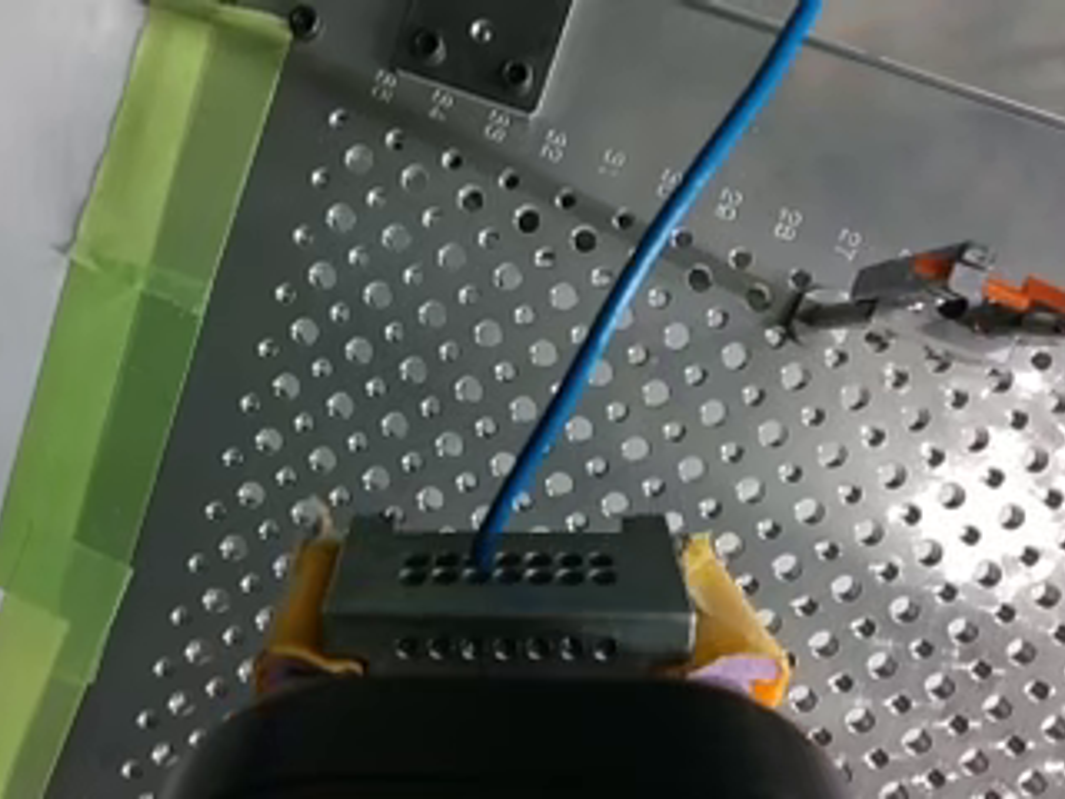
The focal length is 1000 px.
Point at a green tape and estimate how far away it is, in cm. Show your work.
Pixel: (148, 248)
Endpoints: (38, 386), (169, 426)
Span in the image = sqrt((169 - 38)**2 + (426 - 386)**2) = 137 px
Actual span ~ 4.8 cm
Distance from the camera = focal length * actual span / span in the image = 1000 * 4.8 / 137 = 35.0 cm
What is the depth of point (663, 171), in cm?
32.7
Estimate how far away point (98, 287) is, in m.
0.347
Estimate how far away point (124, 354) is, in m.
0.349
